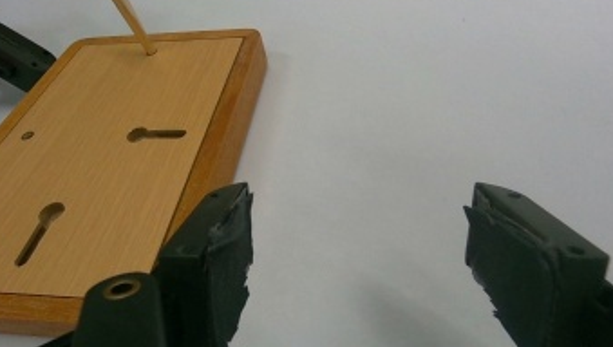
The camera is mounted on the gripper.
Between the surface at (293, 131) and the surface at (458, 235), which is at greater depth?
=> The surface at (293, 131)
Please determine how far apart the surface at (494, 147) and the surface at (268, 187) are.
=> 10.9 centimeters
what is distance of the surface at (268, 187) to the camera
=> 18.6 centimeters
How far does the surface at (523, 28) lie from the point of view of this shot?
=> 23.7 centimeters
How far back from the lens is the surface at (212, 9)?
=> 29.9 centimeters
